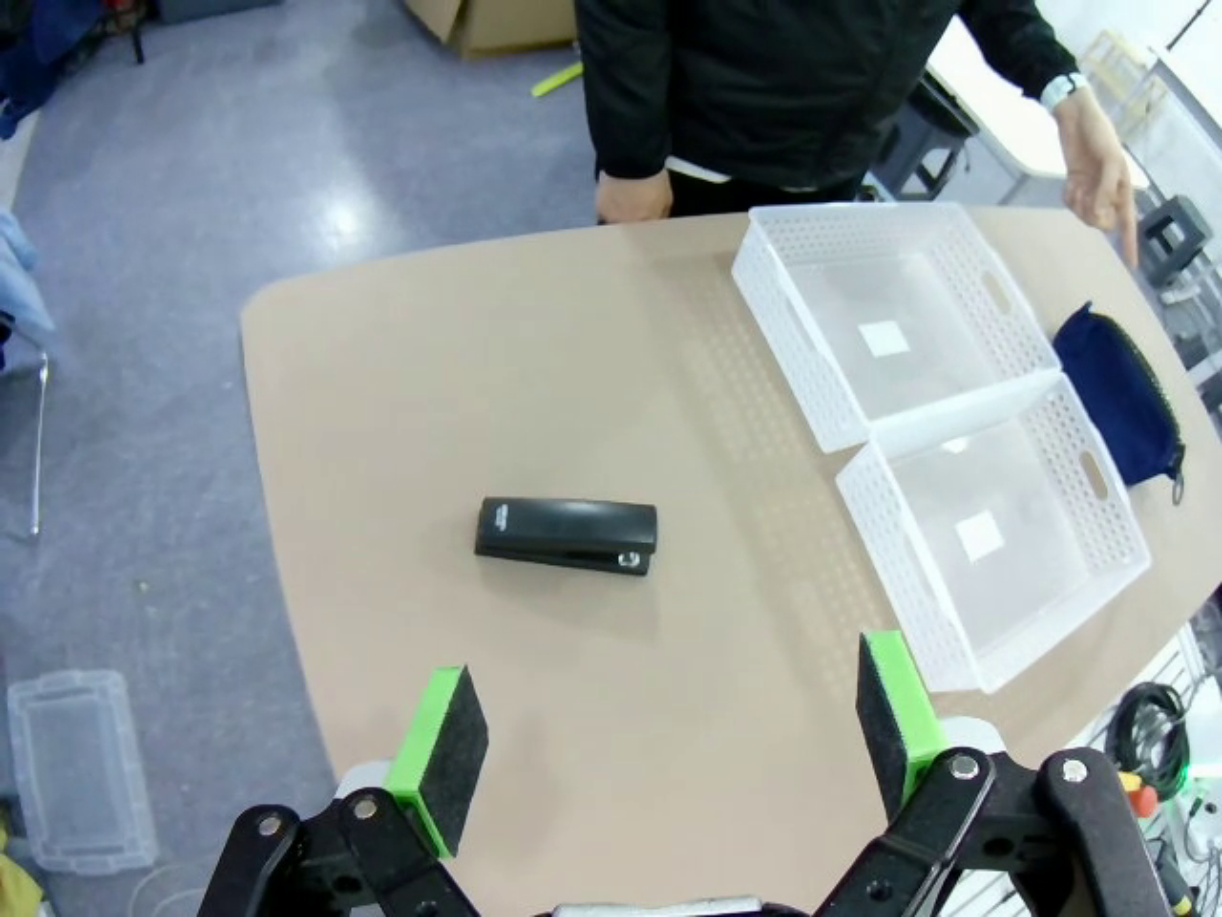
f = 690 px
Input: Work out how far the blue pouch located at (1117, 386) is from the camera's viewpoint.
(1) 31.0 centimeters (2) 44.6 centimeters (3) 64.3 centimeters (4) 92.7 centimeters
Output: (3)
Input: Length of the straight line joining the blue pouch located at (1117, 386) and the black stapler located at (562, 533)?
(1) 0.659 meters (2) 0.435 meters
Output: (1)
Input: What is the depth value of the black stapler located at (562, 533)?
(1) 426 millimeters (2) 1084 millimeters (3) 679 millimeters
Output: (1)
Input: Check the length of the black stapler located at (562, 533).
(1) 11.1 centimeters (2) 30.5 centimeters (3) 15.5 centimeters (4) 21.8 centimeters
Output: (1)
